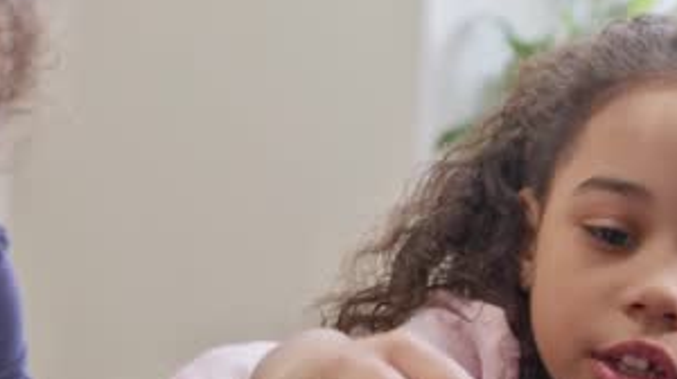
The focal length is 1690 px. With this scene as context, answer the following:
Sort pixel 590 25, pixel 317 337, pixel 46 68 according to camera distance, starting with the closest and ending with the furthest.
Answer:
pixel 317 337
pixel 46 68
pixel 590 25

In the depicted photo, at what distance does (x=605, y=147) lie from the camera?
1.02 m

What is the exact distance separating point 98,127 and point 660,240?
1830 mm

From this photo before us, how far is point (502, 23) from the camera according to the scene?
2447 millimetres

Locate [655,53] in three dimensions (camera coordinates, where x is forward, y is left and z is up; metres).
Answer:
(1.06, -0.20, 0.09)

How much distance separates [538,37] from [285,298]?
55 centimetres

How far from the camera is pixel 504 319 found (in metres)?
1.09

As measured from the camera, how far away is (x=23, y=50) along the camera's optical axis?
1158mm

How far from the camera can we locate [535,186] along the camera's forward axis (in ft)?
3.66

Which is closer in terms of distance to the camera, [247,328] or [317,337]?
[317,337]

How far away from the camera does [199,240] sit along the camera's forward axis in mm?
2619

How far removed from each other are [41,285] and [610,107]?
72.4 inches

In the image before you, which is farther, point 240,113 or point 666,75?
point 240,113

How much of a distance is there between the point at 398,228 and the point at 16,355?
0.95ft

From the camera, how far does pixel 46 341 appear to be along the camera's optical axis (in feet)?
8.98

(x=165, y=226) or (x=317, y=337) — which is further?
(x=165, y=226)

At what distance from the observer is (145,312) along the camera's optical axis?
266 centimetres

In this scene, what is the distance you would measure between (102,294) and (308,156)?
43cm

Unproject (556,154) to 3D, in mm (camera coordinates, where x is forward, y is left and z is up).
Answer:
(1084, -139, 22)

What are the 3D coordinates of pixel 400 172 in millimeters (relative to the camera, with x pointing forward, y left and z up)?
(2457, -90, 25)

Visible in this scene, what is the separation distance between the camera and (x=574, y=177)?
1.03m

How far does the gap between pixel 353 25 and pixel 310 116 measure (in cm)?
15

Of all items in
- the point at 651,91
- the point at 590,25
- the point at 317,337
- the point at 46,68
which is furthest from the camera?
the point at 590,25
